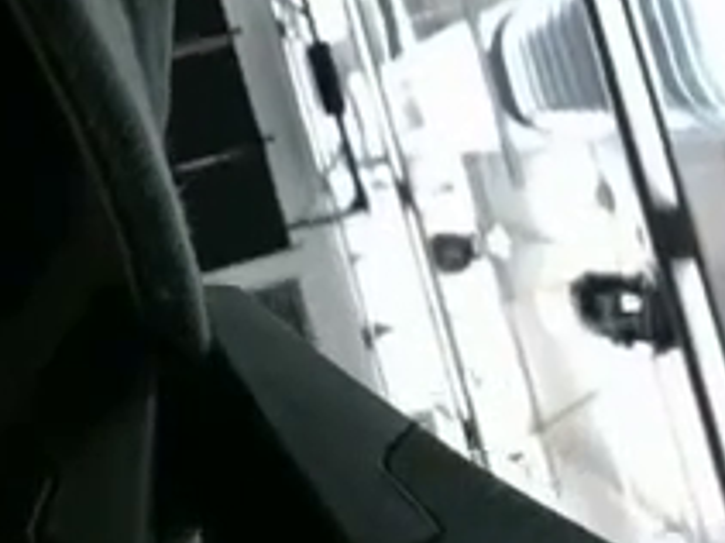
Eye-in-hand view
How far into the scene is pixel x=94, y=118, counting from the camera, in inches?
3.4 inches
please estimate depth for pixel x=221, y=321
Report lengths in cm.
9.6 centimetres
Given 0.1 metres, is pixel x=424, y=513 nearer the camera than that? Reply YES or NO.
YES
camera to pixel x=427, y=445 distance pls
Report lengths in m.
0.076 metres
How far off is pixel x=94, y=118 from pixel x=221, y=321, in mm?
21 millimetres
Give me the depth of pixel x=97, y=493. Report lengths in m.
0.065 metres
